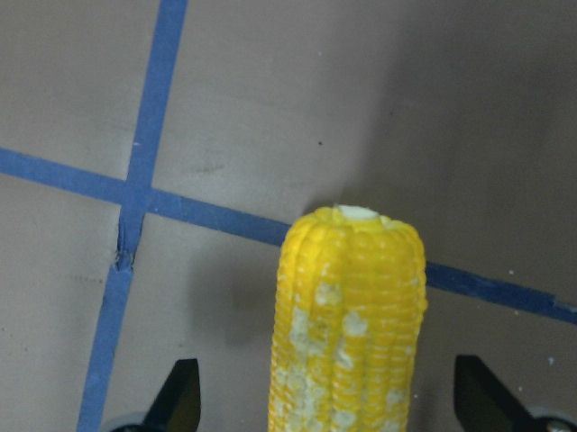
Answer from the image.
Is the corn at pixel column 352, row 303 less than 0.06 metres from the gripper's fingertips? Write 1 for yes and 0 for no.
1
